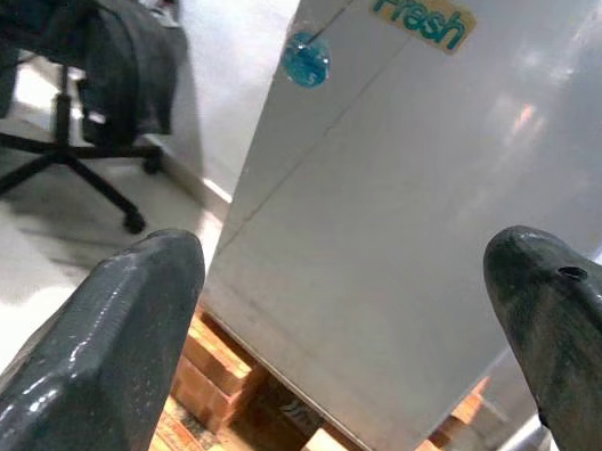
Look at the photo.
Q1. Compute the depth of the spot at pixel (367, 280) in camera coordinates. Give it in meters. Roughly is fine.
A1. The depth is 0.62 metres.

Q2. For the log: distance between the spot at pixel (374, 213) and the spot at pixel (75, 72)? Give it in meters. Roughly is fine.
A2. Close to 0.87 metres.

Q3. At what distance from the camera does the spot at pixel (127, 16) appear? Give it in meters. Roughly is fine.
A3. Roughly 0.92 metres.

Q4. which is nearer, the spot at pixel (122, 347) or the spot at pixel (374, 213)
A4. That's the spot at pixel (122, 347).

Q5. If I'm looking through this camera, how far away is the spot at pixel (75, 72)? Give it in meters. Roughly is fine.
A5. About 1.09 metres.

